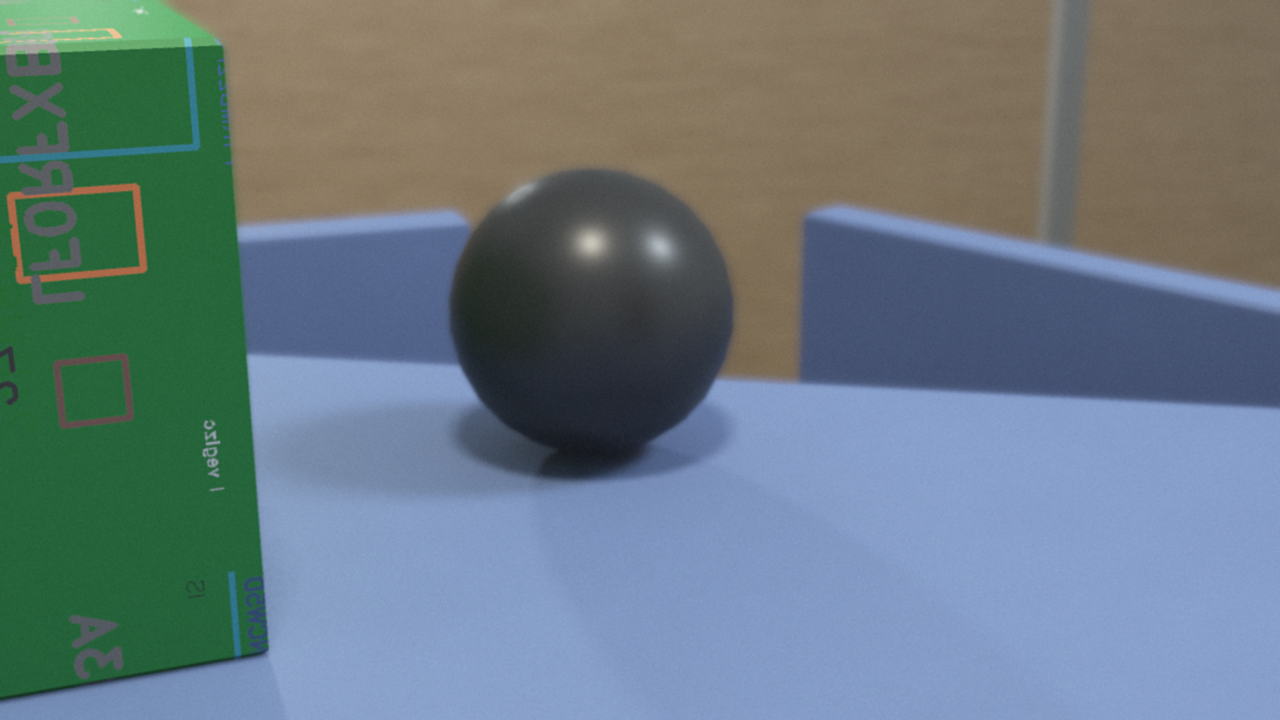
> Looking at this photo, what's the depth of the spot at x=971, y=650?
(A) 190 mm
(B) 124 mm
A
> Looking at this photo, what's the depth of the spot at x=842, y=614?
(A) 437 mm
(B) 958 mm
(C) 199 mm
C
> Looking at this photo, what's the depth of the ball located at x=591, y=310?
(A) 128 mm
(B) 229 mm
B
> Looking at this photo, what's the depth of the spot at x=1133, y=625?
(A) 120 mm
(B) 196 mm
B
